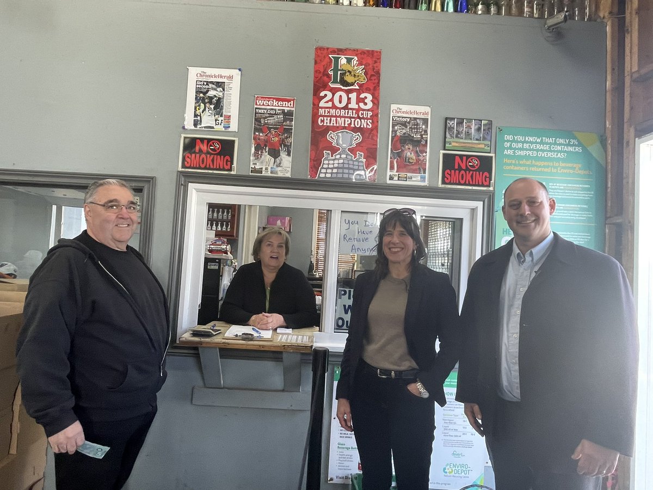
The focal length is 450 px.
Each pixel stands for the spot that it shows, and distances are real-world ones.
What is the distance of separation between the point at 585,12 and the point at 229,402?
318 cm

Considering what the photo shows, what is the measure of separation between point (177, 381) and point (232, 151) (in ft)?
4.46

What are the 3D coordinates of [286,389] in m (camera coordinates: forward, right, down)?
(2.56, -0.23, 0.82)

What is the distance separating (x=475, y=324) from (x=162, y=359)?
1.26 meters

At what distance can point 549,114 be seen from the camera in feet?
8.81

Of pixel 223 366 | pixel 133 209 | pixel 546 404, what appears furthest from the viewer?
pixel 223 366

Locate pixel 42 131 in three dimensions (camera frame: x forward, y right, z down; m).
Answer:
(2.60, -1.64, -0.66)

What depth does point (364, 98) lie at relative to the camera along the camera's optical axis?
2.65 meters

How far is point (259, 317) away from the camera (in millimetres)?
2611

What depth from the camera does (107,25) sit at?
103 inches

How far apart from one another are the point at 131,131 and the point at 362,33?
1469 mm

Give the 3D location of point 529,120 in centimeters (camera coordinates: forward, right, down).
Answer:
(268, 121, -74)

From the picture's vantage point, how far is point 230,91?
2.63 m

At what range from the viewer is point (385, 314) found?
1.87 m

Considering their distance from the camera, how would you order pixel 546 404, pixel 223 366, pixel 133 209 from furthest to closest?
pixel 223 366
pixel 133 209
pixel 546 404

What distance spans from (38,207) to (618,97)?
3535 millimetres

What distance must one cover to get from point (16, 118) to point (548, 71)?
313 cm

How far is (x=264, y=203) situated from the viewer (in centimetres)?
266

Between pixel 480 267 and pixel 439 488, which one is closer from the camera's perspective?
pixel 480 267

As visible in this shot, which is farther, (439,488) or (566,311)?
(439,488)

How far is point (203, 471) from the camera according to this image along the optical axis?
2564mm

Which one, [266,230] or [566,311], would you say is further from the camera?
[266,230]

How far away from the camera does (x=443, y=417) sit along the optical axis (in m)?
2.60
